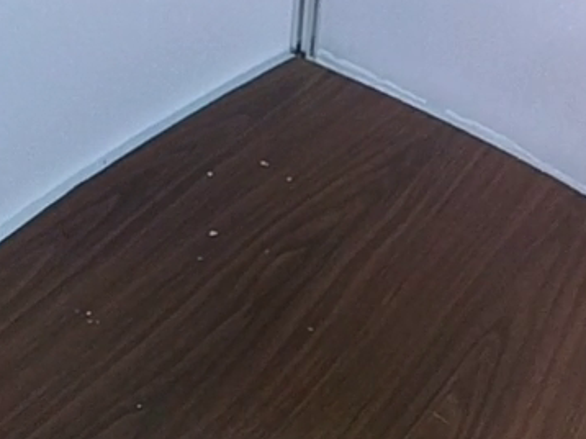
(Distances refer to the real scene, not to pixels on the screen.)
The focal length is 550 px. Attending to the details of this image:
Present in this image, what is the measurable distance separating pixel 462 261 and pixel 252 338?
8.26 inches

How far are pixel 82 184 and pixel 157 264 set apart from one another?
149 mm

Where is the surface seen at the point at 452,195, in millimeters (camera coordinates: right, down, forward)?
(167, -27, 564)

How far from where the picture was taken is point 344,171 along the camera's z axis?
0.582m

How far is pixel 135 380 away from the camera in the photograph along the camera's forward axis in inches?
15.65

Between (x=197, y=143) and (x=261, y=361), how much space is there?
28.6 cm

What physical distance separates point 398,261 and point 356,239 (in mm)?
45

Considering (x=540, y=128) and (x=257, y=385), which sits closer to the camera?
(x=257, y=385)

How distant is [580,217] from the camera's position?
21.78 inches

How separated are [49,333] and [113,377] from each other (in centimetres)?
7.5

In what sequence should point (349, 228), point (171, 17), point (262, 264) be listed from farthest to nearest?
1. point (171, 17)
2. point (349, 228)
3. point (262, 264)

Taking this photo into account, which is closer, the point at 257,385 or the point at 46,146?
the point at 257,385

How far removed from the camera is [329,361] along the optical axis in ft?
1.370

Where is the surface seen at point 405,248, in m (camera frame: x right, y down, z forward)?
(0.105, 0.026, 0.507)

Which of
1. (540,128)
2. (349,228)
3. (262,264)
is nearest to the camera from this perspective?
(262,264)

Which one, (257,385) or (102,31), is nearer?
(257,385)

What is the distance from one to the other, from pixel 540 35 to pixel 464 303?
13.45 inches

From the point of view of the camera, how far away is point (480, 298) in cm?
46.6

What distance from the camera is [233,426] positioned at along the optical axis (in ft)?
1.230

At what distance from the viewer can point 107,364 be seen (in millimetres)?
407

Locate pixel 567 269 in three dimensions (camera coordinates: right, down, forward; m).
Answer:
(0.270, 0.045, 0.496)

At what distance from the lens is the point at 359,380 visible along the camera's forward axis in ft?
1.329

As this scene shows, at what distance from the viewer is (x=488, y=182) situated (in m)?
0.583
